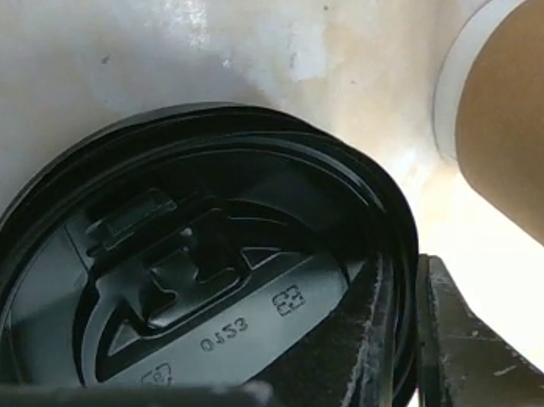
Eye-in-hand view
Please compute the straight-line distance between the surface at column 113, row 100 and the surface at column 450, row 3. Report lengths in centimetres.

9.0

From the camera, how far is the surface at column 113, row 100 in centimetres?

14.4

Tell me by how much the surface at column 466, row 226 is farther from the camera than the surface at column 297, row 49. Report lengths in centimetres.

6.0

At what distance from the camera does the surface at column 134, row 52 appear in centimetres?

14.2

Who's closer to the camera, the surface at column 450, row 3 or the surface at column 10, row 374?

surface at column 10, row 374

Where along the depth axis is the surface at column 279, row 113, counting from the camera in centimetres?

14.3

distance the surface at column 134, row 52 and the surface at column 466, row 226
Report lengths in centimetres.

12.6

